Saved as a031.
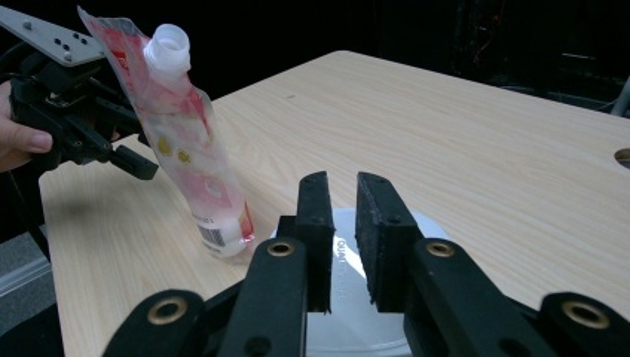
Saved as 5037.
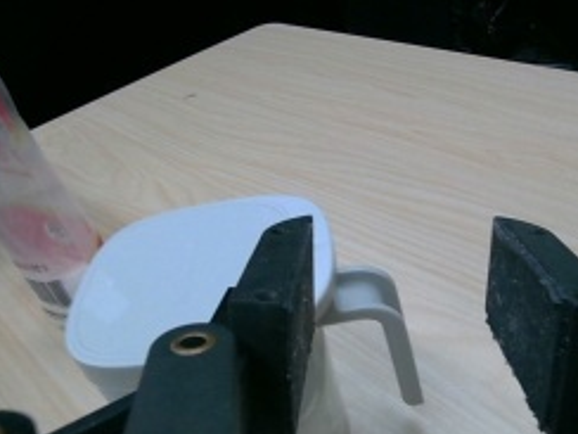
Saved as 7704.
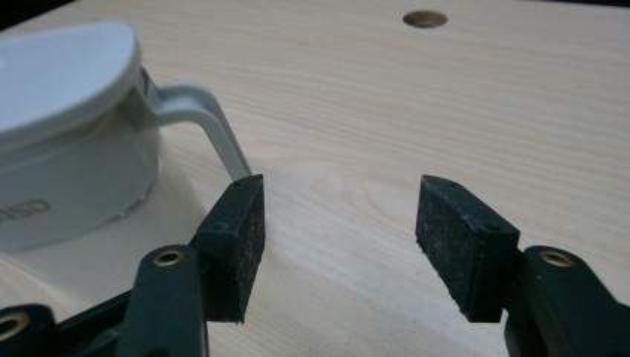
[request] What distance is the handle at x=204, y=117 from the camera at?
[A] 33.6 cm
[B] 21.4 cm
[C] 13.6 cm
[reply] C
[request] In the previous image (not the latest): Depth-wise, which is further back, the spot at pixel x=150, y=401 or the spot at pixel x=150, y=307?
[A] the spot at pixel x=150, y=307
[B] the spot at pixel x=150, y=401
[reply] A
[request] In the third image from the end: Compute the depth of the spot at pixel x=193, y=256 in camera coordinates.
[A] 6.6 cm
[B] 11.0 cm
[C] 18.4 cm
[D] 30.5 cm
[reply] D
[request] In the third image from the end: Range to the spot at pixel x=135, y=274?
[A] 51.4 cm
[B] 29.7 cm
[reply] B
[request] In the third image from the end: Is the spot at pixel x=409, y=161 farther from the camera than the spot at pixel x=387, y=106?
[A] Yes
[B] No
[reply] B
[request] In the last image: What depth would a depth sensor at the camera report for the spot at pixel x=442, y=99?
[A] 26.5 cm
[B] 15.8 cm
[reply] A
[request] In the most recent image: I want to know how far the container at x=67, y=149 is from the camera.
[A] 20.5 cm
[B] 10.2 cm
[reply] B
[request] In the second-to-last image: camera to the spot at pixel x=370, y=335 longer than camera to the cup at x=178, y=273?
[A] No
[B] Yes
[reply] B
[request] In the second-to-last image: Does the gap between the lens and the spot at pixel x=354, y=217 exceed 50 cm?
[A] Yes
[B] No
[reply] B
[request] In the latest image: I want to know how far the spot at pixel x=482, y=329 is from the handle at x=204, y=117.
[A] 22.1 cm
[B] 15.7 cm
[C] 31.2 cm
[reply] B
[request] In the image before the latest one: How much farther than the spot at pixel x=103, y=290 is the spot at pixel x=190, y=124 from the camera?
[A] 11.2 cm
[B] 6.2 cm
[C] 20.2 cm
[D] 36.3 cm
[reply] D
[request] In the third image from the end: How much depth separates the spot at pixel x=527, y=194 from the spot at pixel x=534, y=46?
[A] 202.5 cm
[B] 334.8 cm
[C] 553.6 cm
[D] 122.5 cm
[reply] D
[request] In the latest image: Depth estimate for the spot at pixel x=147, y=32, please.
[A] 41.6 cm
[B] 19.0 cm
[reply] A
